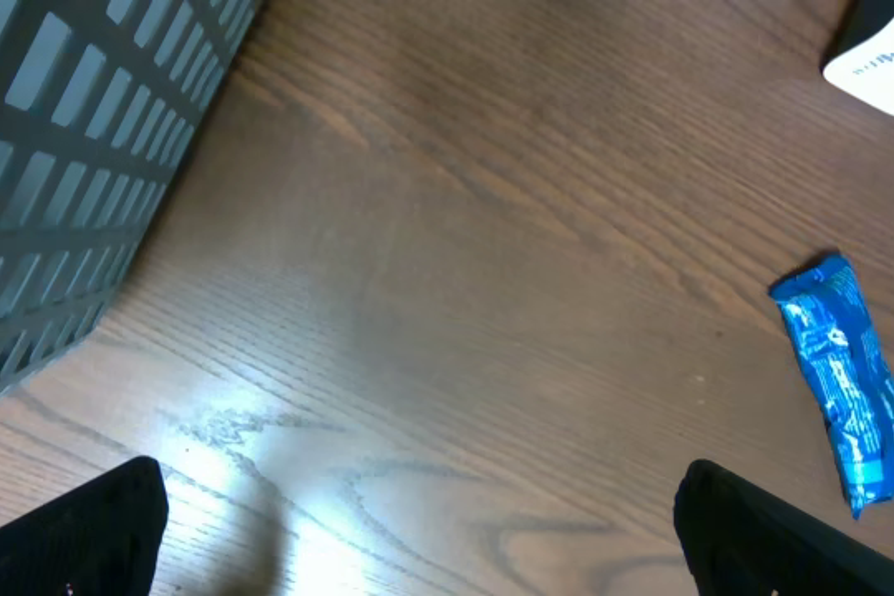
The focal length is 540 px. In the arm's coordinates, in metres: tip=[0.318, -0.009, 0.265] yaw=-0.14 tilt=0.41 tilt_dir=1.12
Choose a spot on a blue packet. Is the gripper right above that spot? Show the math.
Blue packet: at (846, 371)
Going straight down, the gripper lands at: (361, 321)
Offset right in the picture ≈ 0.356 m
Offset up in the picture ≈ -0.035 m
Picture right, in the arm's axes = (cos(yaw), sin(yaw)) = (cos(-0.14), sin(-0.14)) = (0.990, -0.140)
Picture up, in the arm's axes = (-sin(yaw), cos(yaw)) = (0.140, 0.990)
Move = offset right * picture right + offset up * picture up = 0.356 * (0.990, -0.140) + (-0.035) * (0.140, 0.990) = (0.348, -0.084) m
Goal = tip + move = (0.318, -0.009) + (0.348, -0.084) = (0.666, -0.093) m
Distance to move = sqrt(0.348^2 + (-0.084)^2) = 0.358 m
Lined up (within 0.02 m)? 0.358 >= 0.02, so no
